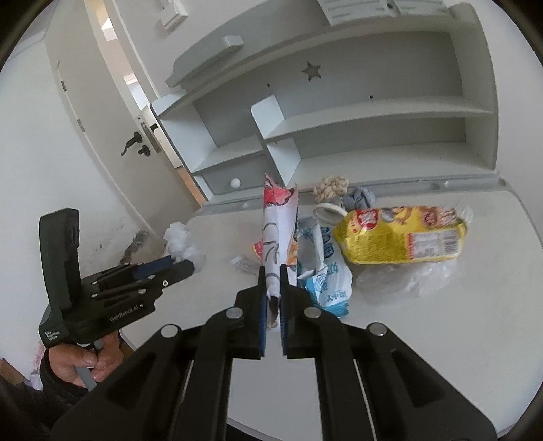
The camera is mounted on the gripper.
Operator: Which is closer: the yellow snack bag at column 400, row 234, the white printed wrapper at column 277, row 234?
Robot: The white printed wrapper
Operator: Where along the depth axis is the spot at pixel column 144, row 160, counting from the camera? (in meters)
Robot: Around 0.725 meters
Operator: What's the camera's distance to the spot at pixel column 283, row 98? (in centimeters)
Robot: Around 45.5 centimeters
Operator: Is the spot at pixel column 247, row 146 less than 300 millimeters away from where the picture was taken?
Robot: No
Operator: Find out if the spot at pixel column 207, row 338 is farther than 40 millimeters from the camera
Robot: Yes
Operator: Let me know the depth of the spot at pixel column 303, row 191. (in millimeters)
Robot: Around 429 millimeters
